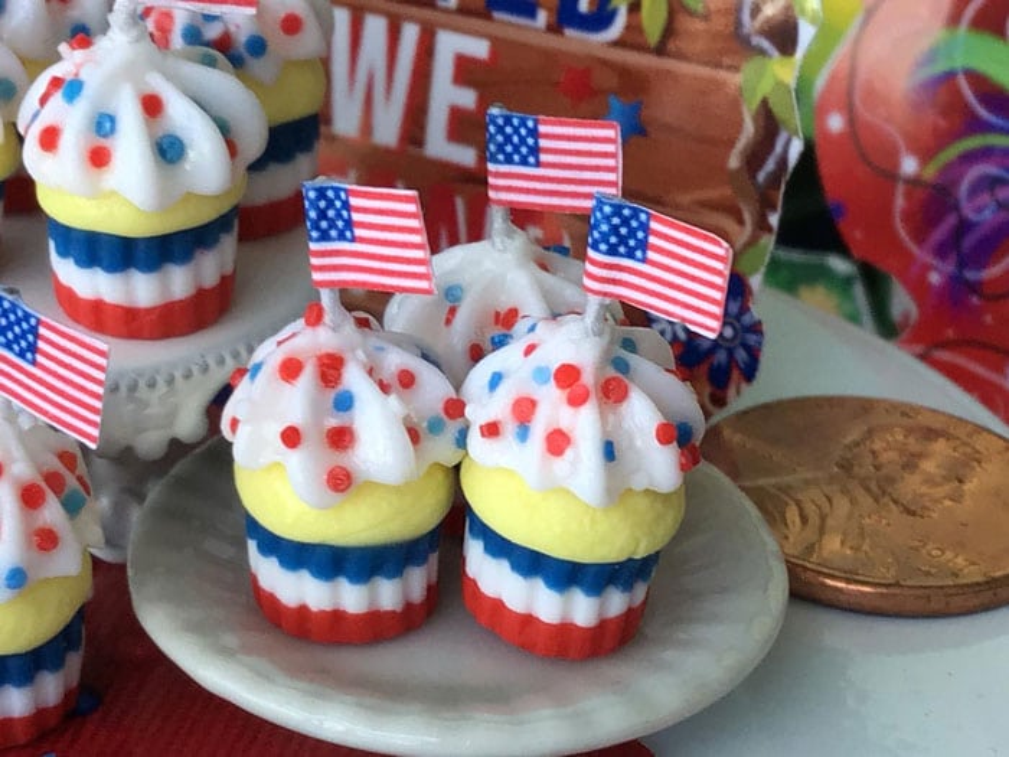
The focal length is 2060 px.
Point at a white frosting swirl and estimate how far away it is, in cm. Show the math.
Position in the image: (139, 123)
Edges: (18, 117), (265, 129)
Apparent span = √((265 − 18)² + (129 − 117)²) = 247 px
Real span ≈ 1.2 cm
Distance = focal length × real span / apparent span = 2060 × 1.2 / 247 = 10.0 cm
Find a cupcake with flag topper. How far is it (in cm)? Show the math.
Position in the image: (585, 444)
Edges: (525, 648), (655, 215)
Apparent span = √((655 − 525)² + (648 − 215)²) = 452 px
Real span ≈ 2.1 cm
Distance = focal length × real span / apparent span = 2060 × 2.1 / 452 = 9.6 cm
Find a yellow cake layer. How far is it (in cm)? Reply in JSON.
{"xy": [572, 518], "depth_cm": 9.6}
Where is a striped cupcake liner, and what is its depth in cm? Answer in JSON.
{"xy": [551, 596], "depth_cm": 10.0}
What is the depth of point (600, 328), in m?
0.097
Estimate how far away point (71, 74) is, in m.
0.102
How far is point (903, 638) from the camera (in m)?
0.115
